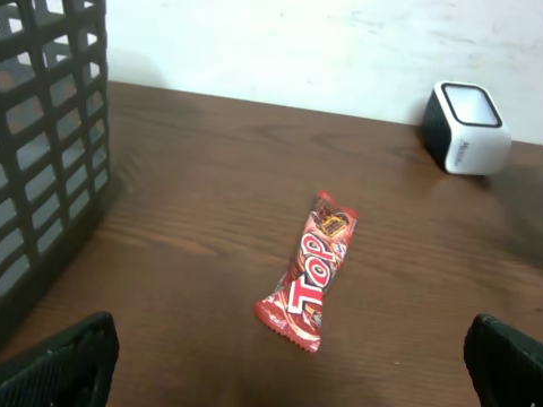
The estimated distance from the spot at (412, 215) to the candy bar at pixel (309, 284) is 183 millimeters.
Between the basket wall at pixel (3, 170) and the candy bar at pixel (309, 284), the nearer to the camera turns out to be the basket wall.
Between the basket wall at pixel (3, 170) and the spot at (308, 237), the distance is 224 millimeters.
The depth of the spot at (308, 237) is 330 millimeters.
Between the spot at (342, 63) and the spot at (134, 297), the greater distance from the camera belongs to the spot at (342, 63).
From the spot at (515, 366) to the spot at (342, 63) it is 552 millimeters.
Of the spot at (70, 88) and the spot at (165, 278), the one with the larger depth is the spot at (165, 278).
